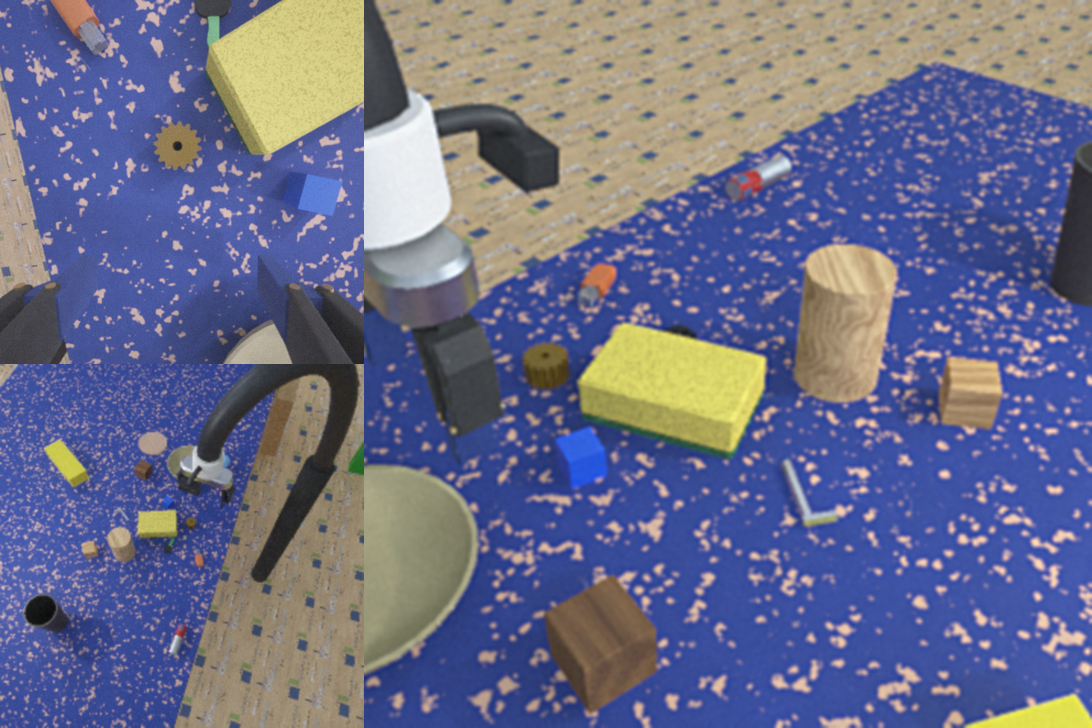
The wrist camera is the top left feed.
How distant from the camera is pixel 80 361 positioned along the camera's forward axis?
0.585ft

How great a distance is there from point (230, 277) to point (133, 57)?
6.83 inches

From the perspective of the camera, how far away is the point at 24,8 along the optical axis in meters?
0.148

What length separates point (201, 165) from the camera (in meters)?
0.155

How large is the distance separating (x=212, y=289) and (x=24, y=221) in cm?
127.5

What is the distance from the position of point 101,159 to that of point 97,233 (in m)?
0.056

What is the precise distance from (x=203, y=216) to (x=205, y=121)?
2.69 inches

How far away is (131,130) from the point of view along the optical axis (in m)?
0.154

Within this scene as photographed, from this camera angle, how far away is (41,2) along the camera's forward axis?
0.481ft

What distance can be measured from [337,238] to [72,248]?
0.198 meters

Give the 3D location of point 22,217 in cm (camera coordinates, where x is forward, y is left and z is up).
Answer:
(112.4, 82.0, -18.5)

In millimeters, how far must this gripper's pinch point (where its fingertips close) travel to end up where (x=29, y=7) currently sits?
203

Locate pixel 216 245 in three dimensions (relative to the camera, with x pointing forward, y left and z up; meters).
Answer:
(0.162, -0.026, -0.048)

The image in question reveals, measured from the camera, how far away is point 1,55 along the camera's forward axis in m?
0.152

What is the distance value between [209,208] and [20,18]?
185 mm

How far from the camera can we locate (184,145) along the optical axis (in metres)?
0.135

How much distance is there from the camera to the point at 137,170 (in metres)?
0.158

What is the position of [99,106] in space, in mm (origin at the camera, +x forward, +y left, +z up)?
(153, 58, 53)

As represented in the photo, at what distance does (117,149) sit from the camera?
156 mm
